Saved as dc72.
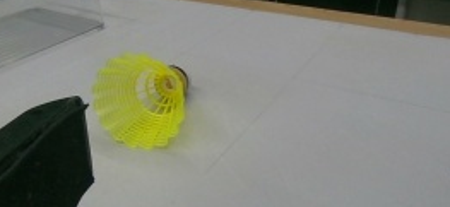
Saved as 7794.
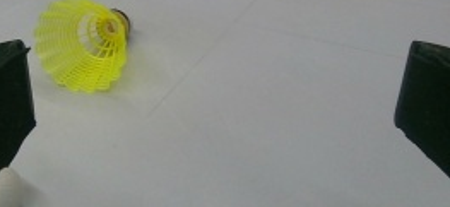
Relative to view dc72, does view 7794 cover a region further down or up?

down

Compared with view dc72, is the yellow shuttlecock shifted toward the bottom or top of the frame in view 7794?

top

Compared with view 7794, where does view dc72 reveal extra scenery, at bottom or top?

top

